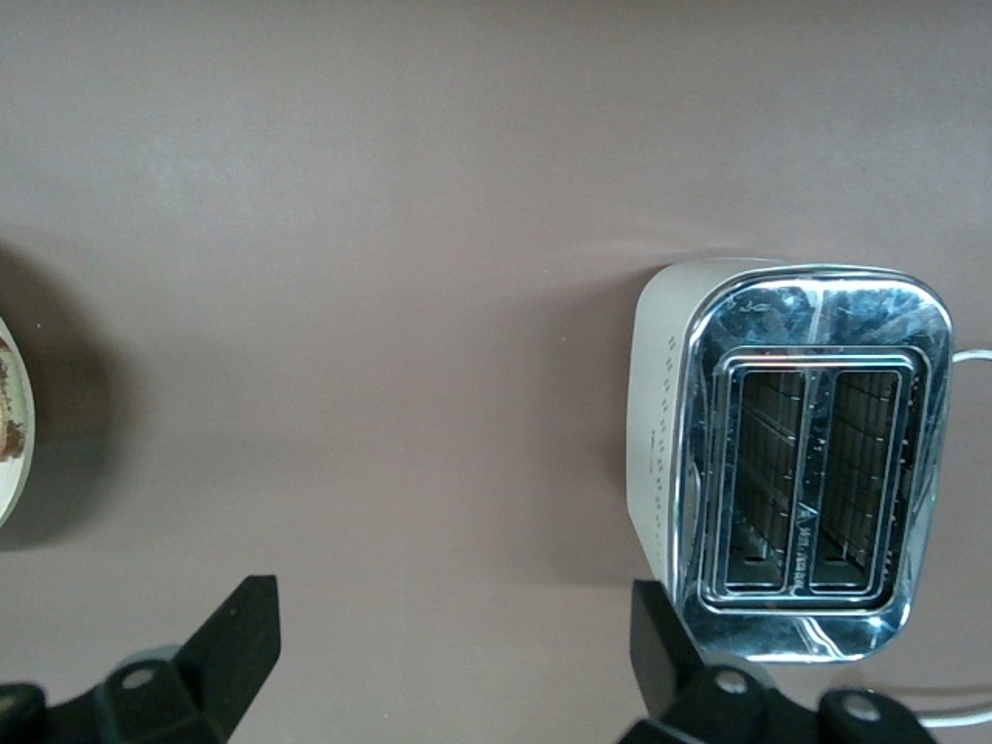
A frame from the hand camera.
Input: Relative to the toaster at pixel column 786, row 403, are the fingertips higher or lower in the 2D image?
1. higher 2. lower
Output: 2. lower
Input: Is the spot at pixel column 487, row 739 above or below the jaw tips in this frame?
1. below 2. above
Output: 1. below
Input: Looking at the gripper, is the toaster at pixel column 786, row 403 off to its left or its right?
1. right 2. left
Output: 1. right
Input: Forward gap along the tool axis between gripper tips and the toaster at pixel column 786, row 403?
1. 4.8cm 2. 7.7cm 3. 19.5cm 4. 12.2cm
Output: 3. 19.5cm
